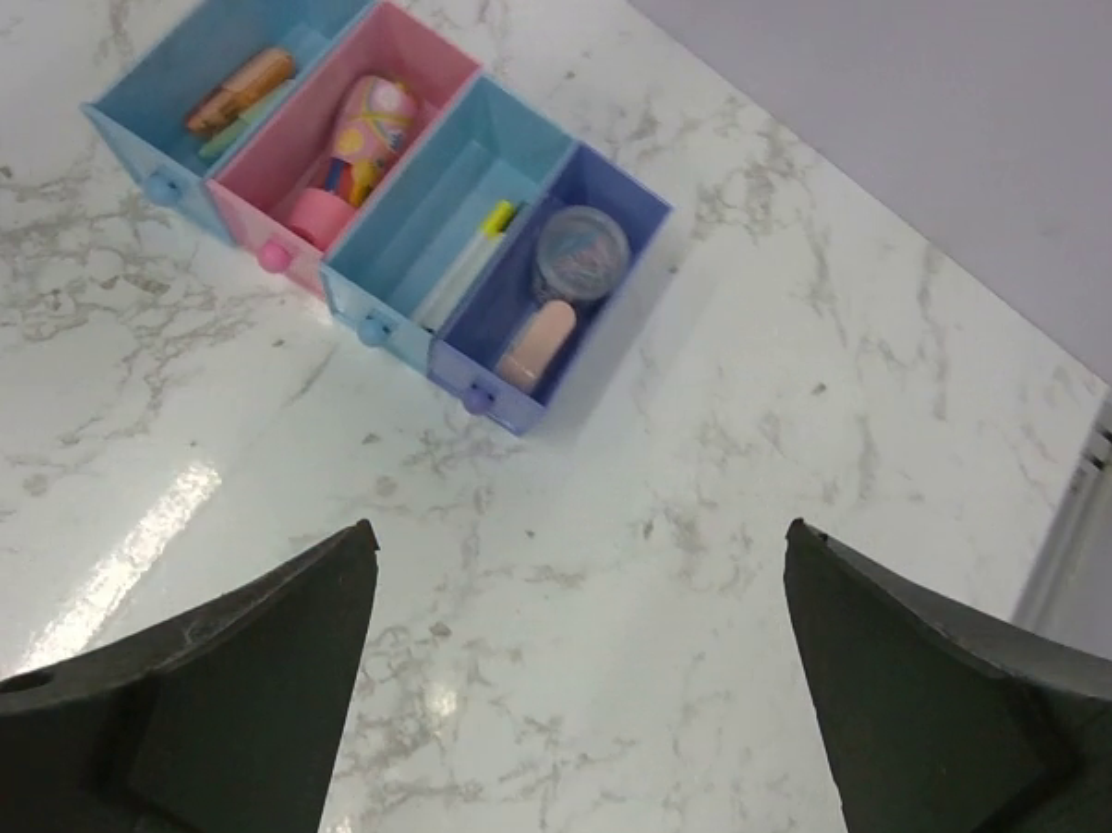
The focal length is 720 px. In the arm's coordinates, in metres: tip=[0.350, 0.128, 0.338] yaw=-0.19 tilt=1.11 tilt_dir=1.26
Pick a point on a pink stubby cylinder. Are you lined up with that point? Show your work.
Pink stubby cylinder: pixel (379, 109)
Going straight down, the gripper lands at: (460, 594)
Error right in the image ≈ -0.065 m
Error up in the image ≈ 0.297 m
Image right, in the arm's axes = (cos(yaw), sin(yaw)) = (cos(-0.19), sin(-0.19)) = (0.982, -0.189)
Image up, in the arm's axes = (-sin(yaw), cos(yaw)) = (0.189, 0.982)
Move = error right × image right + error up × image up = -0.065 × (0.982, -0.189) + 0.297 × (0.189, 0.982) = (-0.008, 0.304) m
Goal = tip + move = (0.350, 0.128) + (-0.008, 0.304) = (0.342, 0.432) m
Length of the move = √((-0.008)² + 0.304²) = 0.304 m
Lined up (within 0.02 m)? 0.304 ≥ 0.02, so no
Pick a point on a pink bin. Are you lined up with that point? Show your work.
Pink bin: pixel (392, 45)
Going straight down, the gripper lands at: (460, 594)
Error right in the image ≈ -0.060 m
Error up in the image ≈ 0.351 m
Image right, in the arm's axes = (cos(yaw), sin(yaw)) = (cos(-0.19), sin(-0.19)) = (0.982, -0.189)
Image up, in the arm's axes = (-sin(yaw), cos(yaw)) = (0.189, 0.982)
Move = error right × image right + error up × image up = -0.060 × (0.982, -0.189) + 0.351 × (0.189, 0.982) = (0.007, 0.356) m
Goal = tip + move = (0.350, 0.128) + (0.007, 0.356) = (0.357, 0.484) m
Length of the move = √(0.007² + 0.356²) = 0.356 m
Lined up (within 0.02 m)? 0.356 ≥ 0.02, so no
